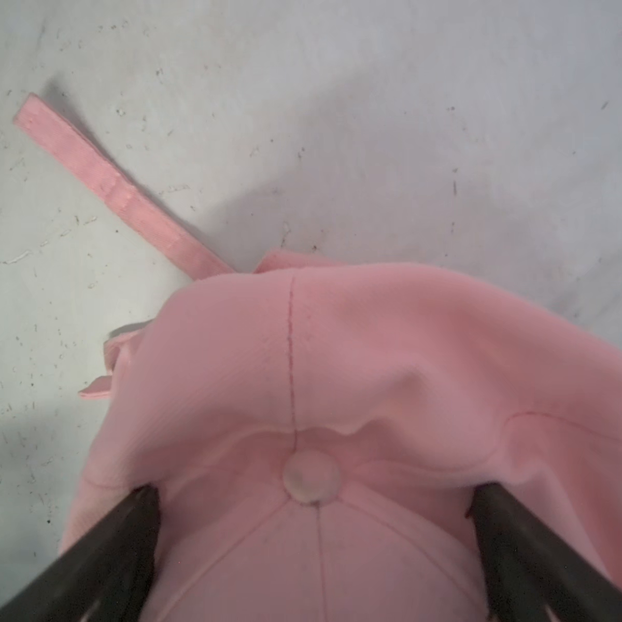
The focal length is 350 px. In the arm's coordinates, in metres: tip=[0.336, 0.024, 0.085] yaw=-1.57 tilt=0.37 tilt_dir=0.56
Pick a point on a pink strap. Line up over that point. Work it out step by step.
Pink strap: at (47, 128)
Spot straight below the gripper: (347, 395)
Offset right in the image ≈ -0.150 m
Offset up in the image ≈ 0.118 m
Image right, in the arm's axes = (cos(yaw), sin(yaw)) = (cos(-1.57), sin(-1.57)) = (0.001, -1.000)
Image up, in the arm's axes = (-sin(yaw), cos(yaw)) = (1.000, 0.001)
Move = offset right * image right + offset up * image up = -0.150 * (0.001, -1.000) + 0.118 * (1.000, 0.001) = (0.118, 0.150) m
New position = tip + move = (0.336, 0.024) + (0.118, 0.150) = (0.454, 0.174) m
Distance to move = sqrt(0.118^2 + 0.150^2) = 0.191 m
Lined up to begin with (within 0.02 m)? 0.191 >= 0.02, so no
